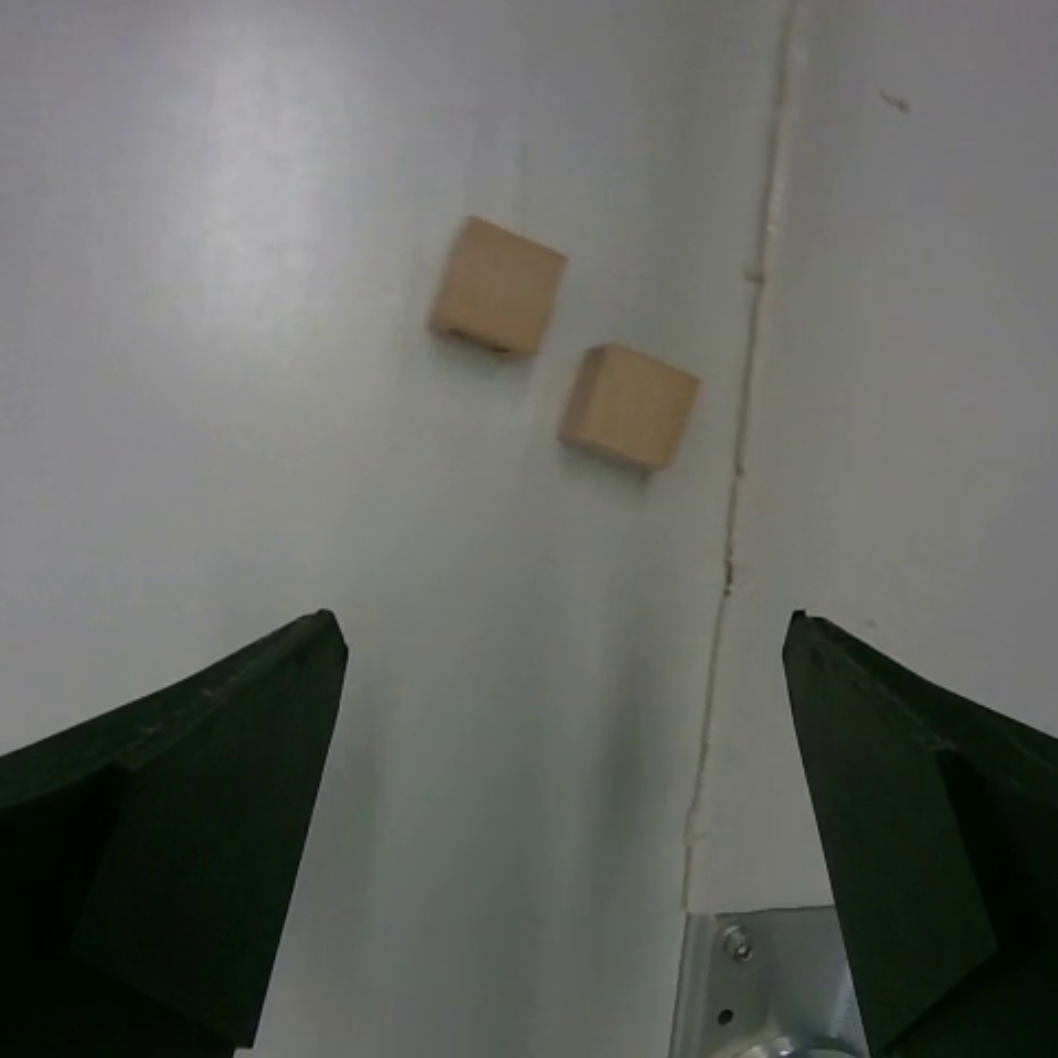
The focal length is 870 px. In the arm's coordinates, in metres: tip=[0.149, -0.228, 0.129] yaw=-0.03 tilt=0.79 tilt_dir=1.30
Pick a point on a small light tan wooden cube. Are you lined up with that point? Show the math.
Small light tan wooden cube: pixel (631, 402)
Going straight down, the gripper lands at: (483, 544)
Offset right in the image ~ 0.041 m
Offset up in the image ~ 0.044 m
Image right, in the arm's axes = (cos(yaw), sin(yaw)) = (cos(-0.03), sin(-0.03)) = (1.000, -0.030)
Image up, in the arm's axes = (-sin(yaw), cos(yaw)) = (0.030, 1.000)
Move = offset right * image right + offset up * image up = 0.041 * (1.000, -0.030) + 0.044 * (0.030, 1.000) = (0.042, 0.043) m
Target = tip + move = (0.149, -0.228) + (0.042, 0.043) = (0.191, -0.185) m
Distance to move = sqrt(0.042**2 + 0.043**2) = 0.060 m
Lined up (within 0.02 m)? 0.060 >= 0.02, so no
